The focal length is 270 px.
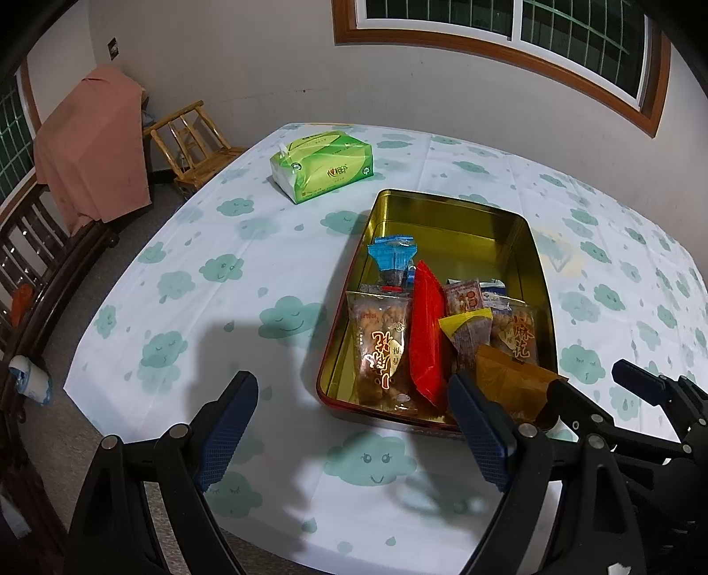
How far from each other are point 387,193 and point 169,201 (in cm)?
202.6

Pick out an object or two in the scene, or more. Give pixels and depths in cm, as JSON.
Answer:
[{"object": "gold-lined tin", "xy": [455, 221], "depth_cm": 29.6}, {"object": "blue-ended sweet", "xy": [394, 258], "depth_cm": 23.8}, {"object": "orange-brown packet", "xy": [509, 381], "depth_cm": 15.0}, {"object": "long red packet", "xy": [426, 336], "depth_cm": 18.2}, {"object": "green tissue pack", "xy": [323, 165], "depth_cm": 34.2}]

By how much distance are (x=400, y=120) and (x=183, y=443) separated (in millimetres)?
1319

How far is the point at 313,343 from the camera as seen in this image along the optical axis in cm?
23.9

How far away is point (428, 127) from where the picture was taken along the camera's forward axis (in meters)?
1.011

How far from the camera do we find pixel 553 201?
1.190ft

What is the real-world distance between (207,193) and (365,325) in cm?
40.1

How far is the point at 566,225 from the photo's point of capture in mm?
327

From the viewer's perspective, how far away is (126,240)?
1.395 meters

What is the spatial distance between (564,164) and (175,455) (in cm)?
145.7

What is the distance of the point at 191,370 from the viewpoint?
0.740 ft

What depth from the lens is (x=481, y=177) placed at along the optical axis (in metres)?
0.395

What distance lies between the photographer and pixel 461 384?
97 millimetres

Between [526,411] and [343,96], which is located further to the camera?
[343,96]

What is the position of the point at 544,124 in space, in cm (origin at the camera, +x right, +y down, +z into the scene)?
(82.3, -75.5, 76.5)

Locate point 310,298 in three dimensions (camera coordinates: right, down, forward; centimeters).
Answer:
(-4.1, -0.2, 26.7)

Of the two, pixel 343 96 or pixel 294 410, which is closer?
pixel 294 410

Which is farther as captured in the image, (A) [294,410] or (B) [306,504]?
(A) [294,410]
